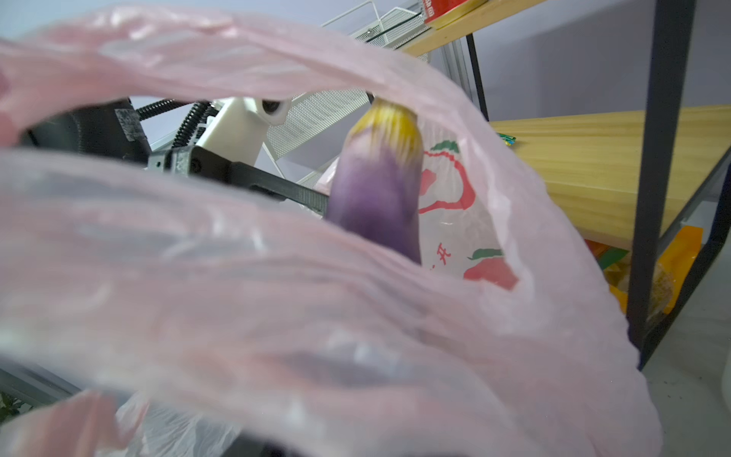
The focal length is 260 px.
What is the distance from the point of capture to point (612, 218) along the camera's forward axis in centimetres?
20.7

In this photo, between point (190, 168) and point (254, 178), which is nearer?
point (190, 168)

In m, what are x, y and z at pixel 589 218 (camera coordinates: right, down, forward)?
(0.194, -0.002, 0.218)

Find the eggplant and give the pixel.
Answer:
(376, 189)

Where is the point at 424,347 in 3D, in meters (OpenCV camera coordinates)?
(0.016, 0.030, 0.065)

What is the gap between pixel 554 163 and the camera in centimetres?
29.0

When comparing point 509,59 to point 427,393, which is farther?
point 509,59

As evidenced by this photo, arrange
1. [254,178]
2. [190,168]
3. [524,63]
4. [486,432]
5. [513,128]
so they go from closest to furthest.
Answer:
[486,432], [190,168], [254,178], [513,128], [524,63]

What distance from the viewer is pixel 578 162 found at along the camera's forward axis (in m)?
0.27

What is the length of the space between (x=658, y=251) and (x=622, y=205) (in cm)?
4.6

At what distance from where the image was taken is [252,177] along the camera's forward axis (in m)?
0.16

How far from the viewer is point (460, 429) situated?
6.1 cm

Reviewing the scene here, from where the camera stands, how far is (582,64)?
42.7 cm

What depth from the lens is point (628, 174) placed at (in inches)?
9.12

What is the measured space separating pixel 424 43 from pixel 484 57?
1.407ft

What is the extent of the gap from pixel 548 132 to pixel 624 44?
0.630ft

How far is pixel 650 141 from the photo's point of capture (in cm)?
14.4
